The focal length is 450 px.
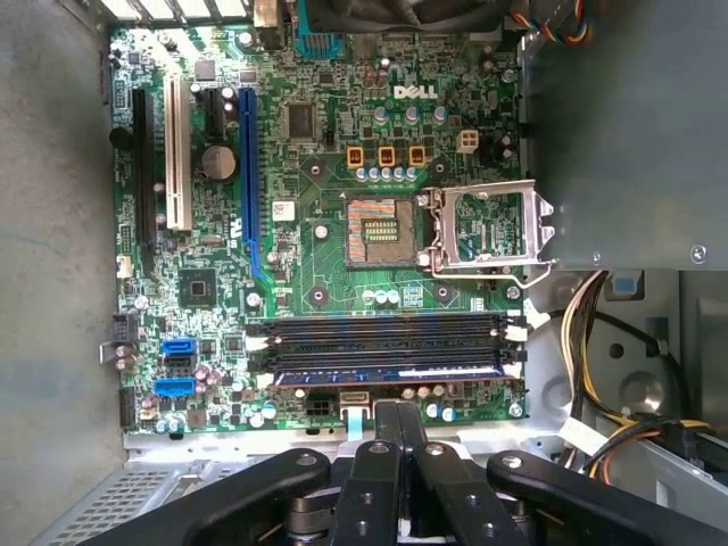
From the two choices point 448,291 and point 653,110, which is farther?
point 448,291

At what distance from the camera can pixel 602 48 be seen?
0.646 ft

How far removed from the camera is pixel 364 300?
272 millimetres

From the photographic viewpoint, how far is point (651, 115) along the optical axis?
0.17 meters

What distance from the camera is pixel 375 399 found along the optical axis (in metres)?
0.26

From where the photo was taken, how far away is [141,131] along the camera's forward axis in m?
0.26

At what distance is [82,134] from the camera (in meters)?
0.24

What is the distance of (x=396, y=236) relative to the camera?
271 mm

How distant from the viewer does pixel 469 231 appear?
27.4cm

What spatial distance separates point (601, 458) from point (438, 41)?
259 millimetres

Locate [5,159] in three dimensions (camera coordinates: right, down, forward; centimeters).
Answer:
(-15.3, -5.0, 18.9)

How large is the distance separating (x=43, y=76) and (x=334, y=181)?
15.3 centimetres

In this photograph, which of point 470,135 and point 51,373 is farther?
point 470,135

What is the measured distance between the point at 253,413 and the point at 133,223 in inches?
5.30

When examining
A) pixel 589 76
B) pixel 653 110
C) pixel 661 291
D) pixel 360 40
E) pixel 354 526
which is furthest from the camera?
pixel 661 291

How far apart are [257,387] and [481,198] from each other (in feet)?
0.55

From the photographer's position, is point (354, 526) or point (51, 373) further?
point (51, 373)

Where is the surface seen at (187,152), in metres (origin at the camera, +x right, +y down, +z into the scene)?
(-0.104, -0.073, 0.261)

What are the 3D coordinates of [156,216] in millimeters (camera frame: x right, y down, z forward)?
(-121, -35, 259)

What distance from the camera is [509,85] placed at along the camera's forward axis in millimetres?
273

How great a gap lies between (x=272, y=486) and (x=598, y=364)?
256 mm

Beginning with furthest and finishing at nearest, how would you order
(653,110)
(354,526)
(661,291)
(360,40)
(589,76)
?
(661,291) > (360,40) > (589,76) > (653,110) > (354,526)

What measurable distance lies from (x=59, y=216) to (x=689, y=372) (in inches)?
14.75
